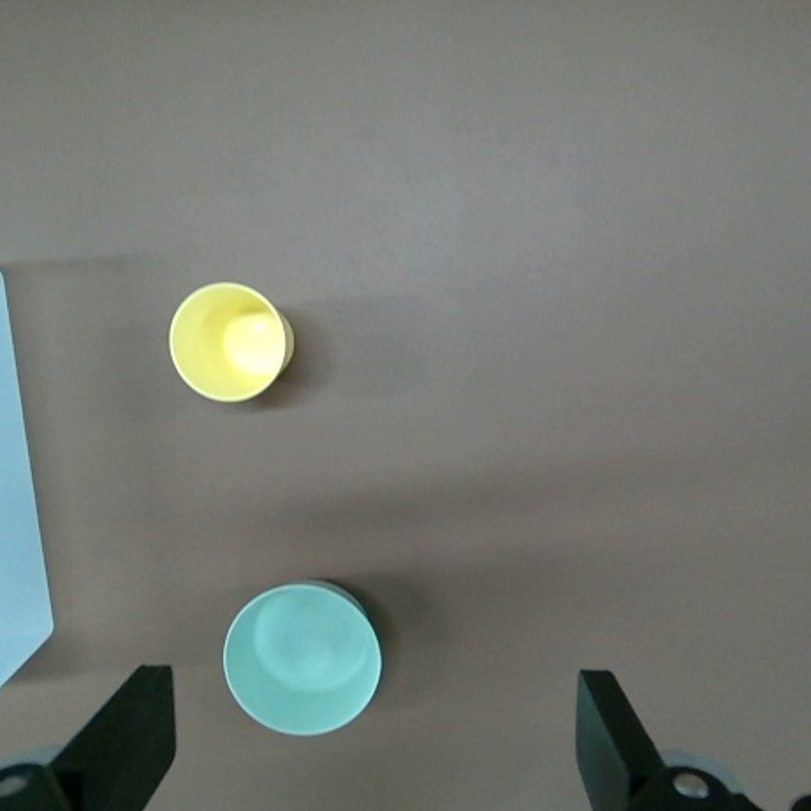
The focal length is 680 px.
Lining the jaws up with the matt yellow plastic cup requires a translation of 13.4 cm to the left and 9.3 cm up.
Seen from the camera, the matt yellow plastic cup lies at a depth of 51.4 cm.
